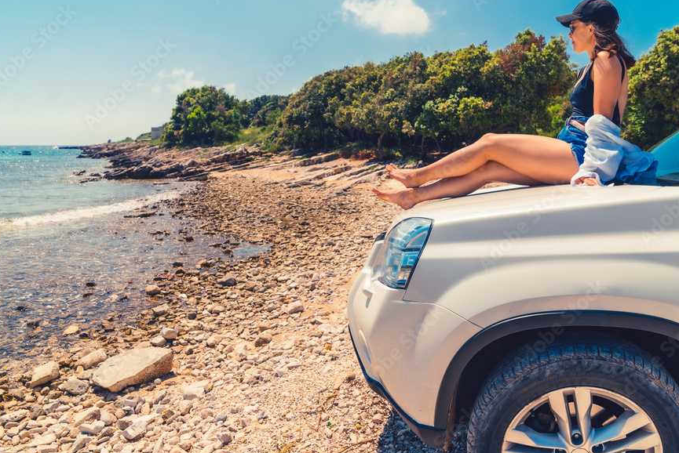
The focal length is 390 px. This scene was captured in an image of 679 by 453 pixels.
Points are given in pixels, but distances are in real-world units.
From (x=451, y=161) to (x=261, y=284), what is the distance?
522 centimetres

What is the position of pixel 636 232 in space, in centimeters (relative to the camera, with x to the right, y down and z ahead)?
(127, 2, 169)

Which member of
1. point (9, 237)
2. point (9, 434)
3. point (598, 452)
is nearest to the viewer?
point (598, 452)

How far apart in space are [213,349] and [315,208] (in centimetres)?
1156

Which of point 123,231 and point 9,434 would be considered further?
point 123,231

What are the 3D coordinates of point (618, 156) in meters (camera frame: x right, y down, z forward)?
(1.63, -0.41, 2.28)

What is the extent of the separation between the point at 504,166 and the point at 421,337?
5.27 feet

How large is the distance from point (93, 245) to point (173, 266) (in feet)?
13.2

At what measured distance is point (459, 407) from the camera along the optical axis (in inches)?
82.8

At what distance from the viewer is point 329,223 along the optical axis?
504 inches

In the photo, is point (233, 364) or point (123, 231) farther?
point (123, 231)

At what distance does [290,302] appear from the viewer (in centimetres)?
636

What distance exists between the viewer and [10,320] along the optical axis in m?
6.22

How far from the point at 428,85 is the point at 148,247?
72.5 feet

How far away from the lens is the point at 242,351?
4796 mm

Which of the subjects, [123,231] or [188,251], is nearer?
[188,251]

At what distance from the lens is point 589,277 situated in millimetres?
1645

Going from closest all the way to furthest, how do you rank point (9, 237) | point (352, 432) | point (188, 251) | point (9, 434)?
point (352, 432)
point (9, 434)
point (188, 251)
point (9, 237)

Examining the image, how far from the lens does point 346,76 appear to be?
137 feet

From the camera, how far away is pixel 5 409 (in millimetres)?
4085

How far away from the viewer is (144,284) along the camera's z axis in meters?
7.68

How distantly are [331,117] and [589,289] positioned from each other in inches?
1505

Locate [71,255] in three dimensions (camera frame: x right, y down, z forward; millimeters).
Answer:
(-6922, 751, 10035)
